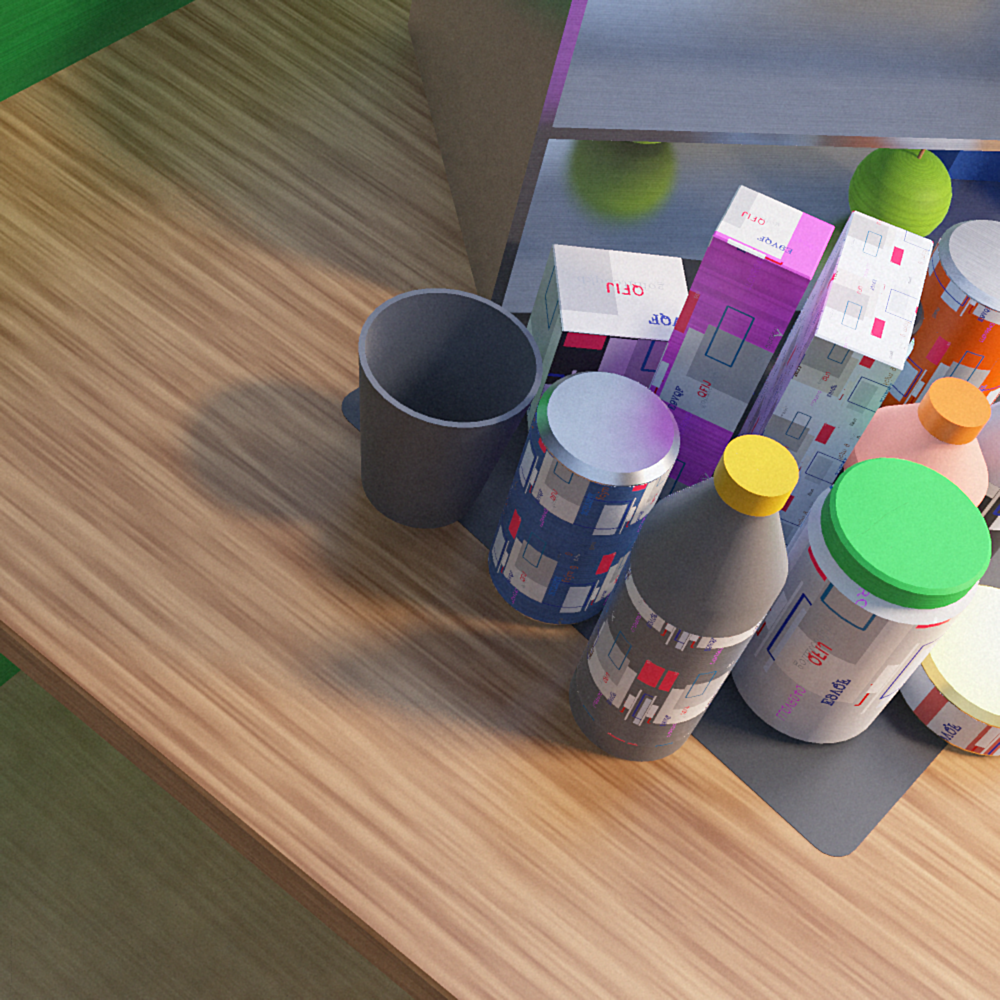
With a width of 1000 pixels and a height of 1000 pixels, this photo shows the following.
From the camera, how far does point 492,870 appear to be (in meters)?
0.640

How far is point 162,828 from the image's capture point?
1.337 m

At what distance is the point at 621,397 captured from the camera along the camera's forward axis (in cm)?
65.7

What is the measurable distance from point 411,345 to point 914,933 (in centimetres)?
36.5

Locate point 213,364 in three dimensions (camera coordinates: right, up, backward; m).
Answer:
(-0.154, 0.073, -0.783)

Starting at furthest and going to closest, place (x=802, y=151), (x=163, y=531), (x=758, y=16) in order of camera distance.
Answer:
1. (x=802, y=151)
2. (x=758, y=16)
3. (x=163, y=531)

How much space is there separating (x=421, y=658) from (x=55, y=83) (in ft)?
1.477

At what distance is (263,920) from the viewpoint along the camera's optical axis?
1.305 m

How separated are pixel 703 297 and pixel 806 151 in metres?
0.393

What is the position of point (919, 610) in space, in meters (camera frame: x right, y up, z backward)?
(0.179, -0.047, -0.621)

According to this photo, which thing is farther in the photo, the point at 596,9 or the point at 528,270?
the point at 528,270

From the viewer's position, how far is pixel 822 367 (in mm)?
630

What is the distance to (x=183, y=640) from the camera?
67.8 centimetres

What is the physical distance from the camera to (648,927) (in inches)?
25.13

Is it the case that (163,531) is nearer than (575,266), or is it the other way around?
(163,531)

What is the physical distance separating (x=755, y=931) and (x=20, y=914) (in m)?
0.832

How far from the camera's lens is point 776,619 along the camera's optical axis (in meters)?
0.671
